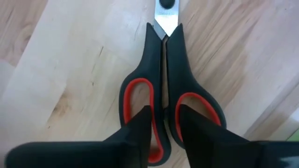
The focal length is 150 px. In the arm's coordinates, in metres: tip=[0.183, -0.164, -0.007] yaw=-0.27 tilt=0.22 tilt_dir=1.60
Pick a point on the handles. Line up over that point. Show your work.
Handles: pixel (157, 88)
Going straight down, the gripper lands at: (165, 111)
Offset right in the image ≈ -0.006 m
Offset up in the image ≈ 0.017 m
Image right, in the arm's axes = (cos(yaw), sin(yaw)) = (cos(-0.27), sin(-0.27)) = (0.964, -0.267)
Image up, in the arm's axes = (-sin(yaw), cos(yaw)) = (0.267, 0.964)
Move = offset right * image right + offset up * image up = -0.006 * (0.964, -0.267) + 0.017 * (0.267, 0.964) = (-0.001, 0.018) m
New position = tip + move = (0.183, -0.164) + (-0.001, 0.018) = (0.182, -0.146) m
Distance to move = sqrt((-0.001)^2 + 0.018^2) = 0.018 m
Lined up before moving (within 0.02 m)? 0.018 < 0.02, so yes
